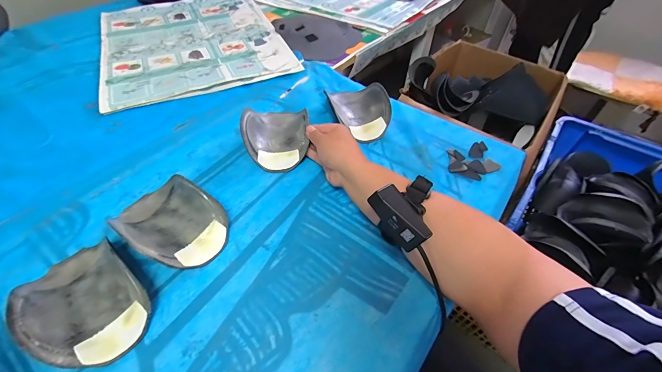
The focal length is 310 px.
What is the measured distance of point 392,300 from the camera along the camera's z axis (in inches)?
13.67

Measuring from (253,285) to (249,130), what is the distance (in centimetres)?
24.9

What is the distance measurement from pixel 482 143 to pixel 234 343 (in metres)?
0.468

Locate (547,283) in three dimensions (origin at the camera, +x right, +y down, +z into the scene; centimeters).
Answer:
(20.1, 9.1, 29.1)

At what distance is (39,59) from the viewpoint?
0.763m

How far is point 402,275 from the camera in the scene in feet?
1.205

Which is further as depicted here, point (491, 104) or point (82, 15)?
point (82, 15)

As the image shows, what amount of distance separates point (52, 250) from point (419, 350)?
1.489ft

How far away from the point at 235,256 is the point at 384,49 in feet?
2.492

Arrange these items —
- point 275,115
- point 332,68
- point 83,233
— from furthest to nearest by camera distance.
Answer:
point 332,68 → point 275,115 → point 83,233

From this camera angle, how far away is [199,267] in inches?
14.80

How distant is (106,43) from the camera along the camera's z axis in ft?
2.630

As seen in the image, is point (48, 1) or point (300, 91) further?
point (48, 1)

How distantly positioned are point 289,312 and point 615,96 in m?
1.781

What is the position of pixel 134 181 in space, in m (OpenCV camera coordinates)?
(-0.294, -0.006, 0.469)

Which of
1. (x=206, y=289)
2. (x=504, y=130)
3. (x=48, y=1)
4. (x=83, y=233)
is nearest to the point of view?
(x=206, y=289)

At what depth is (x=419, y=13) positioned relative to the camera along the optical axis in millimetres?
972

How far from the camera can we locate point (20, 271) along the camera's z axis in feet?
1.241

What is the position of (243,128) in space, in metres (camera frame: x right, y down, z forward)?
(-0.136, -0.090, 0.488)

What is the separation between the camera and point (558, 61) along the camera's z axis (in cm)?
107.7

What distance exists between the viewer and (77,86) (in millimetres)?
654

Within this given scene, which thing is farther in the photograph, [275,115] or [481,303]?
[275,115]

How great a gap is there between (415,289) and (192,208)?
29.3 centimetres
